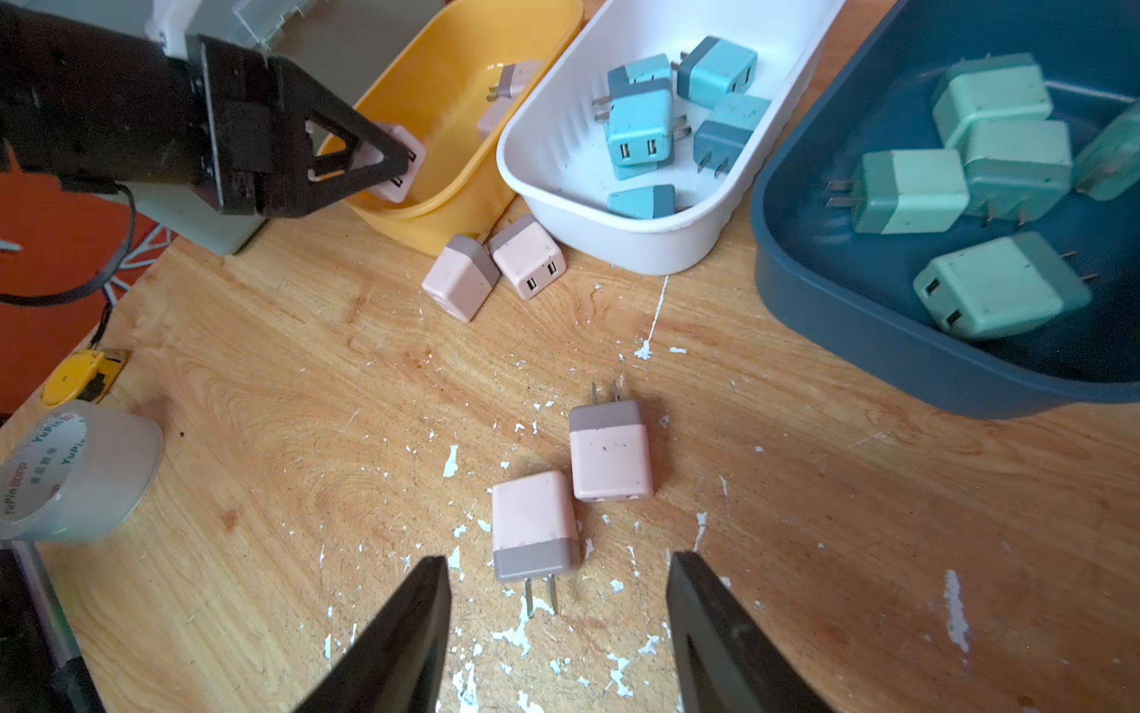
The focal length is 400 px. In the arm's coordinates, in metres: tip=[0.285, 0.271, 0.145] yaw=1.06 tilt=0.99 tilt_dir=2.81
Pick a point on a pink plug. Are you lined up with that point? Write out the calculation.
Pink plug: at (461, 278)
Where the gripper would land, going straight down: (626, 581)
Error right in the picture ≈ -0.094 m
Error up in the picture ≈ 0.171 m
Picture right, in the arm's axes = (cos(yaw), sin(yaw)) = (cos(1.06), sin(1.06)) = (0.489, 0.872)
Picture up, in the arm's axes = (-sin(yaw), cos(yaw)) = (-0.872, 0.489)
Move = error right × picture right + error up × picture up = -0.094 × (0.489, 0.872) + 0.171 × (-0.872, 0.489) = (-0.195, 0.002) m
Target = tip + move = (0.285, 0.271) + (-0.195, 0.002) = (0.090, 0.273) m
Length of the move = √((-0.195)² + 0.002²) = 0.195 m
Lined up (within 0.02 m)? 0.195 ≥ 0.02, so no
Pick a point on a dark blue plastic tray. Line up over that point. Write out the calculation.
Dark blue plastic tray: at (916, 357)
Where the gripper would land, going straight down: (626, 581)
Error right in the picture ≈ 0.135 m
Error up in the picture ≈ 0.078 m
Picture right, in the arm's axes = (cos(yaw), sin(yaw)) = (cos(1.06), sin(1.06)) = (0.489, 0.872)
Picture up, in the arm's axes = (-sin(yaw), cos(yaw)) = (-0.872, 0.489)
Move = error right × picture right + error up × picture up = 0.135 × (0.489, 0.872) + 0.078 × (-0.872, 0.489) = (-0.002, 0.156) m
Target = tip + move = (0.285, 0.271) + (-0.002, 0.156) = (0.283, 0.427) m
Length of the move = √((-0.002)² + 0.156²) = 0.156 m
Already lined up (within 0.02 m)? 0.156 ≥ 0.02, so no
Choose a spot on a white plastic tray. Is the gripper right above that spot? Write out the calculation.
White plastic tray: at (552, 147)
Where the gripper would land, going straight down: (626, 581)
Error right in the picture ≈ -0.032 m
Error up in the picture ≈ 0.281 m
Picture right, in the arm's axes = (cos(yaw), sin(yaw)) = (cos(1.06), sin(1.06)) = (0.489, 0.872)
Picture up, in the arm's axes = (-sin(yaw), cos(yaw)) = (-0.872, 0.489)
Move = error right × picture right + error up × picture up = -0.032 × (0.489, 0.872) + 0.281 × (-0.872, 0.489) = (-0.261, 0.110) m
Target = tip + move = (0.285, 0.271) + (-0.261, 0.110) = (0.024, 0.381) m
Length of the move = √((-0.261)² + 0.110²) = 0.283 m
Lined up (within 0.02 m)? 0.283 ≥ 0.02, so no
